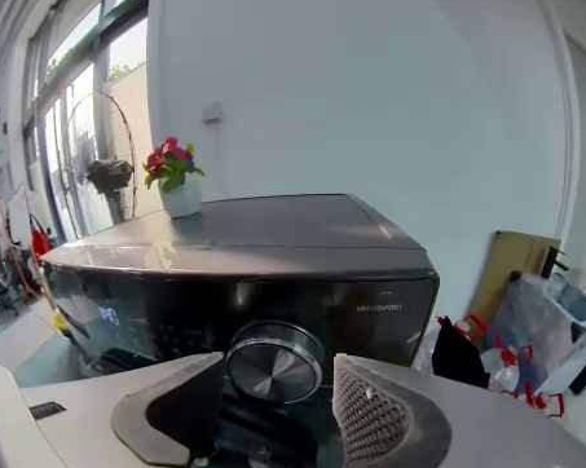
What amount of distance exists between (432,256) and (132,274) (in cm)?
109.7

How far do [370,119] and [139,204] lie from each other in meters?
1.510

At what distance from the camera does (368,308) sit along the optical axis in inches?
4.32

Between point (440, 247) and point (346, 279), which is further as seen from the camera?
point (440, 247)

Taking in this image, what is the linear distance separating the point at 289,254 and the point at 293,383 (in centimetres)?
9.1

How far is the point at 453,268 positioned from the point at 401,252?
105.2 centimetres

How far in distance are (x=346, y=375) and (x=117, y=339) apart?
0.199 meters

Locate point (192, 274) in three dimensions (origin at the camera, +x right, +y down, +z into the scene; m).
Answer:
(-0.067, 0.026, 0.117)

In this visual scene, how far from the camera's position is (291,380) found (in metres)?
0.104

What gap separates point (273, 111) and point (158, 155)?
0.625 metres

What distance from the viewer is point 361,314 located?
111 millimetres

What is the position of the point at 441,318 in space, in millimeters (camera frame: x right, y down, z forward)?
(573, 299, 608)

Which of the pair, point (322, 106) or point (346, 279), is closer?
point (346, 279)

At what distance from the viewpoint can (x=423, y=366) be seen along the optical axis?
57.7 centimetres

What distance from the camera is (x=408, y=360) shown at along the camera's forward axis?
12.0cm

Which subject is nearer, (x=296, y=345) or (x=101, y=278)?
(x=296, y=345)

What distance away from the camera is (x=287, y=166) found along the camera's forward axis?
0.838m

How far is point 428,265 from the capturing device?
0.111 m

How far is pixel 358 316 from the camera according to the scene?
0.111m

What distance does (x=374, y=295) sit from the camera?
0.354 ft

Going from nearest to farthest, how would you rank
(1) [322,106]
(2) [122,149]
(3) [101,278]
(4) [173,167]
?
(3) [101,278], (4) [173,167], (1) [322,106], (2) [122,149]

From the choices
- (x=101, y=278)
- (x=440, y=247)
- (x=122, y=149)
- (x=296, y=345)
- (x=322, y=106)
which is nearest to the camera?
(x=296, y=345)

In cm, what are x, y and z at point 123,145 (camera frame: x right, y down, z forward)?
(-134.5, -77.9, 121.3)
